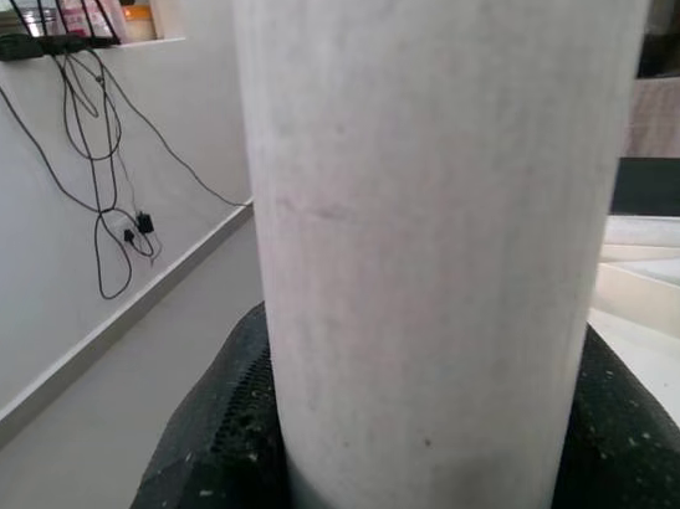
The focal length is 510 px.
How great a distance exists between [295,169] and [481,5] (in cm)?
2.6

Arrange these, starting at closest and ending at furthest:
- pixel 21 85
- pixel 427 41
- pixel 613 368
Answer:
1. pixel 427 41
2. pixel 613 368
3. pixel 21 85

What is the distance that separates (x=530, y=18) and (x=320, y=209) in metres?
0.029

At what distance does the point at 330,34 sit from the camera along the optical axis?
5.0 cm

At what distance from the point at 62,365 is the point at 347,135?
4.222ft

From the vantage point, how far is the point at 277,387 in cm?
6.2

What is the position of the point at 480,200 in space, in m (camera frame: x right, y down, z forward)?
(0.015, -0.006, 0.053)

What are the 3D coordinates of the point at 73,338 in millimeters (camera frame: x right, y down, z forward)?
(-620, 196, 1188)

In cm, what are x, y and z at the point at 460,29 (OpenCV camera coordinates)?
(1.2, -2.2, 4.7)

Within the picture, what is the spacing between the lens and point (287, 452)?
6.2cm

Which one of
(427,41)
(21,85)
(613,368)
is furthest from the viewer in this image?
(21,85)

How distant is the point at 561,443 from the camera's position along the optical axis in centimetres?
6.1

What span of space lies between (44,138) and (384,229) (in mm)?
1215

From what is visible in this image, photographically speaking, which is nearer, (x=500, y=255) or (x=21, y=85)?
(x=500, y=255)

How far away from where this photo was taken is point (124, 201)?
4.283ft

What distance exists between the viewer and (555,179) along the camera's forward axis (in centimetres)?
5.3

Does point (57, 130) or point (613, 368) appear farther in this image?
point (57, 130)

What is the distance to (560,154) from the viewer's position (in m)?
0.052

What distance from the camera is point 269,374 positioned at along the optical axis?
0.220ft

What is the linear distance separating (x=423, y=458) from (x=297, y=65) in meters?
0.045

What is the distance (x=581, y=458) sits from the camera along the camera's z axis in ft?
0.195
